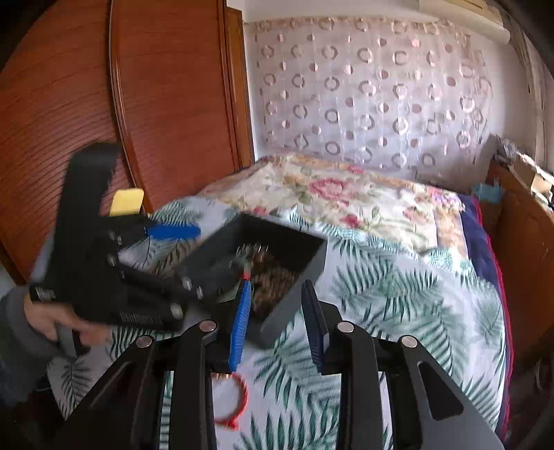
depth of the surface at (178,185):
101cm
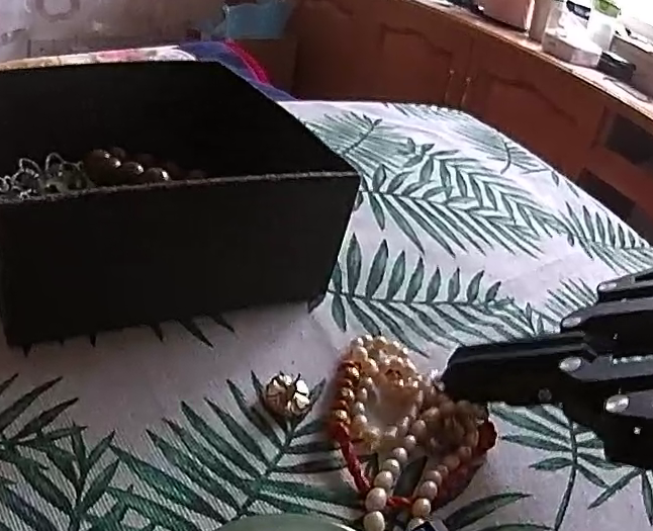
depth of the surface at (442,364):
24cm
